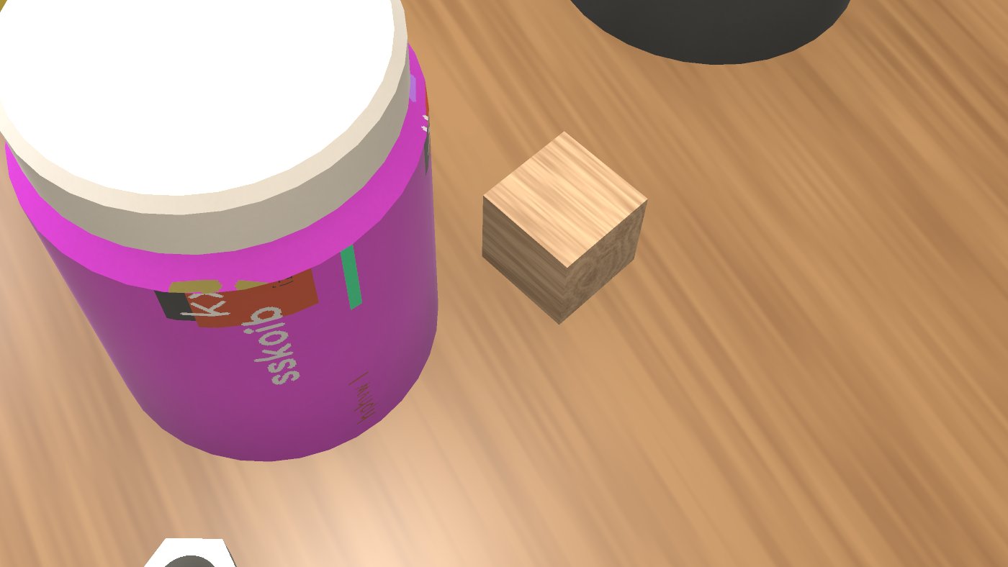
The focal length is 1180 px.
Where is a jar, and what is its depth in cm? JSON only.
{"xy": [233, 205], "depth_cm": 17.1}
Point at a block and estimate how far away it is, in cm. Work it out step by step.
Location: (561, 226)
Edge pixels: (510, 280), (610, 169)
Span in pixels = √((610 − 510)² + (280 − 169)²) = 149 px
Actual span ≈ 3.5 cm
Depth = focal length × actual span / span in pixels = 1180 × 3.5 / 149 = 27.7 cm
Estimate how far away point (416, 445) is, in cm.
25.4
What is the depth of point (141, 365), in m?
0.216
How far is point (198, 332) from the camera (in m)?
0.196
